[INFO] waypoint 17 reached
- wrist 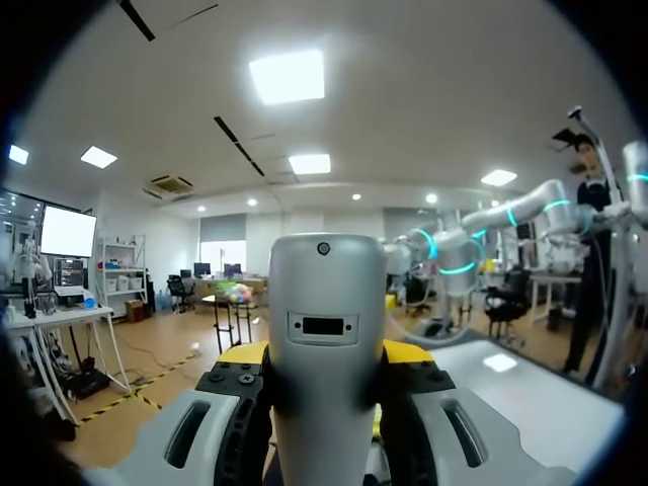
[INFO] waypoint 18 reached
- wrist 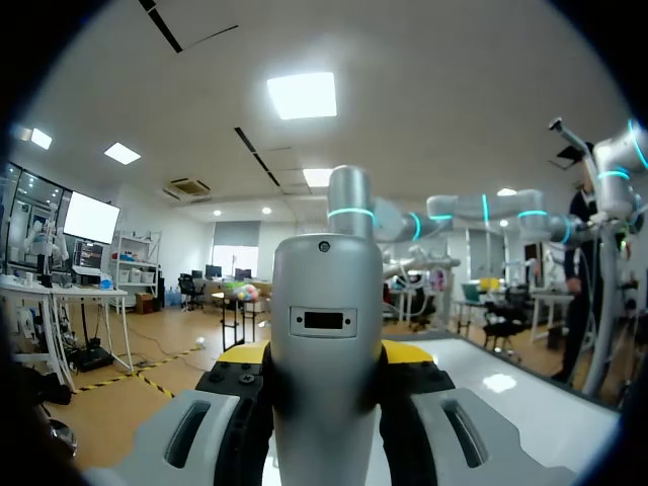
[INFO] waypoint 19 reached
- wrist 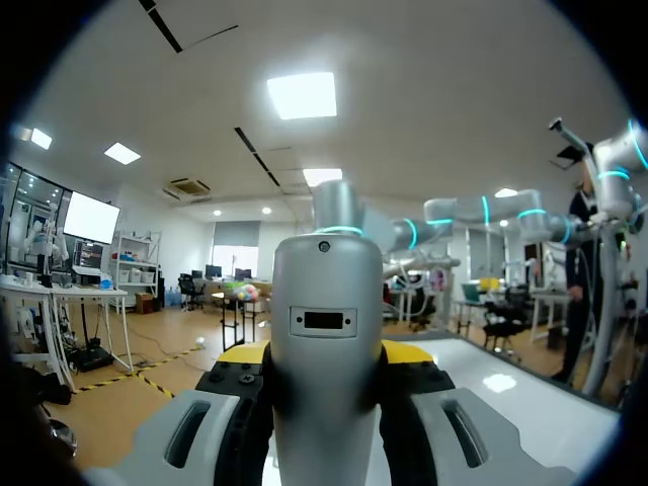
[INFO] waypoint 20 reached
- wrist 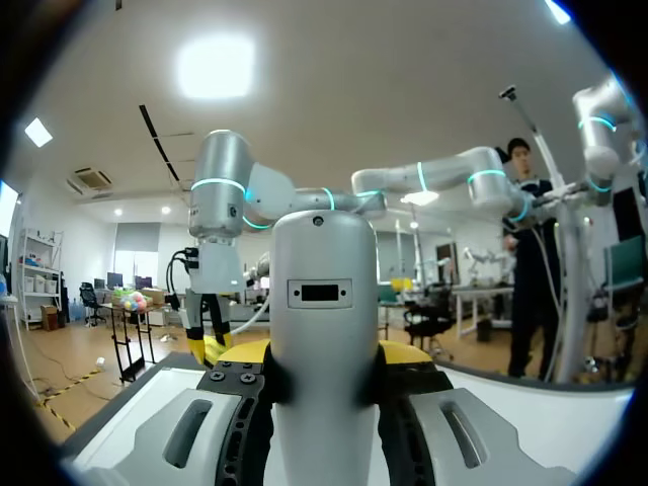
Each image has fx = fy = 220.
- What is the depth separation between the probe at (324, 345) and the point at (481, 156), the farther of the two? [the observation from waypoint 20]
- My estimate is 14.3 in.
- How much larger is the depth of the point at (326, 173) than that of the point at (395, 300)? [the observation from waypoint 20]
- It's 40.9 in farther away.
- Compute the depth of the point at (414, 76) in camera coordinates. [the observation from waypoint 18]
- Depth: 51.8 in.
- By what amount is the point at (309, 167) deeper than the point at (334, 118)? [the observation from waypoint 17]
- 46.9 in farther.
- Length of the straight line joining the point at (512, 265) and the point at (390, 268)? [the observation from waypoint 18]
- Roughly 169.8 in.
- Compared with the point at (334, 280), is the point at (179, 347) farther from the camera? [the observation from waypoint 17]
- Yes.
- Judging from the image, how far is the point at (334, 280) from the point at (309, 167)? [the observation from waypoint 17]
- About 137.1 in.
